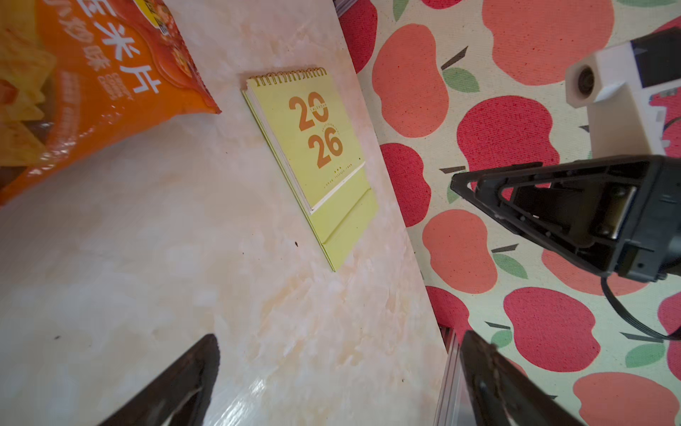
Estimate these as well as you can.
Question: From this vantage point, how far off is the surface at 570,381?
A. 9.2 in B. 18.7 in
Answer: B. 18.7 in

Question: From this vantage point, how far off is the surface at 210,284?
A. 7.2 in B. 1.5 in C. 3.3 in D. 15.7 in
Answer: A. 7.2 in

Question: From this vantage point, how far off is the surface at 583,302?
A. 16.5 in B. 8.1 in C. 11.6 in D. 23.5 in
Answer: A. 16.5 in

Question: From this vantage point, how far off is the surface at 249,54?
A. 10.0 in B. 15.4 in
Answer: A. 10.0 in

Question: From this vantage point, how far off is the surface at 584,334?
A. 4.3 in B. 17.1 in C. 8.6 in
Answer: B. 17.1 in

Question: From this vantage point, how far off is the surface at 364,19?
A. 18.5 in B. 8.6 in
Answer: A. 18.5 in

